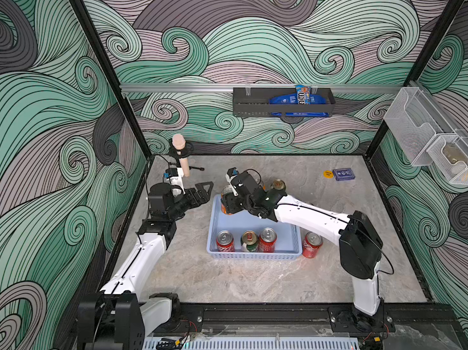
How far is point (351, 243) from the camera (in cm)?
46.9
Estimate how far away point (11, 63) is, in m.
0.554
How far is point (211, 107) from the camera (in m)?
1.073
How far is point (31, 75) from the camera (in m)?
0.600
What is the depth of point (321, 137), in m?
1.204
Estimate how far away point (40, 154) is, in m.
0.626
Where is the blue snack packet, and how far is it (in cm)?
(303, 95), 91.9 cm
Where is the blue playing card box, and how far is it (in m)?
(346, 173), 1.133 m
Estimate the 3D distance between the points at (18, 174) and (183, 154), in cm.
47.5
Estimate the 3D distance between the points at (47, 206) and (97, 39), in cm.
59.9
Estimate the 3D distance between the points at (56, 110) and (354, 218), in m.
0.870
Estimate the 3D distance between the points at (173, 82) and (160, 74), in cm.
5.7
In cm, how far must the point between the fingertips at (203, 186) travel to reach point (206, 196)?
10.1
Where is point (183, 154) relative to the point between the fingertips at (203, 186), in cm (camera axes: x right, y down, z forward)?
-10.1, -12.3, 9.8
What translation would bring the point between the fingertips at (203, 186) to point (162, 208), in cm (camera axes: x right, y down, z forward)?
-7.2, 4.9, -20.3
